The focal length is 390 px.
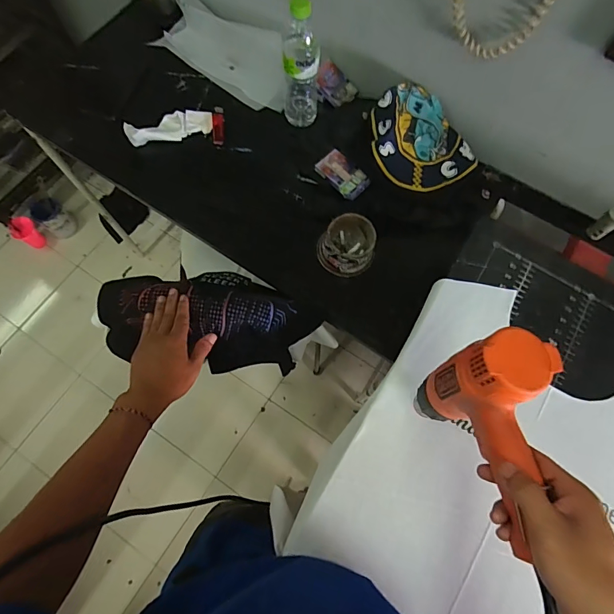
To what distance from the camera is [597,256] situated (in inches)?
25.60

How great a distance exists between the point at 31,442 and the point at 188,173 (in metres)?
1.288

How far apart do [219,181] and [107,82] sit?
1.112ft

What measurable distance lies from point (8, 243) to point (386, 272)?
1816 millimetres

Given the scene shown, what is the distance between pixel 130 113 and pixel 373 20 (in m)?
0.513

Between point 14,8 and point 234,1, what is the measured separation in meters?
0.955

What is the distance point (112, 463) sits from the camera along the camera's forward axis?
428mm

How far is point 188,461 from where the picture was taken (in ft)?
4.470

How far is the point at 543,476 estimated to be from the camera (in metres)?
0.329

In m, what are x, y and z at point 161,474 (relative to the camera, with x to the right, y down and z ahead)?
(-0.491, 0.567, 1.331)

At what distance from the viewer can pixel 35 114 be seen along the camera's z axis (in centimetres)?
148.7

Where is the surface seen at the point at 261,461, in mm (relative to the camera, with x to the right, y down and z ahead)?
(-165, 559, 1425)

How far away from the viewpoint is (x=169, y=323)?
568 millimetres

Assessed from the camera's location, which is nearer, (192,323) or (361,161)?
(192,323)

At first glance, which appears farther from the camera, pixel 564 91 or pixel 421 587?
pixel 564 91

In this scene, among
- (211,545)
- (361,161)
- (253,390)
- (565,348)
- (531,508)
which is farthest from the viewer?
(253,390)

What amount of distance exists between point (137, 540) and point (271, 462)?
1.751 feet

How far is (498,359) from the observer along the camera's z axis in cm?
33.2

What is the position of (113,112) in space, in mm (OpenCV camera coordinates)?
(-402, -405, 819)

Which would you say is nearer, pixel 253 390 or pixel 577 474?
pixel 577 474

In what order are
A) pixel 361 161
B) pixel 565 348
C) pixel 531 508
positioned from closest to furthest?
pixel 531 508, pixel 565 348, pixel 361 161

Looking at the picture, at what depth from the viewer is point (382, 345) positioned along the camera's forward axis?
664 millimetres

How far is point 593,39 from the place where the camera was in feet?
1.866
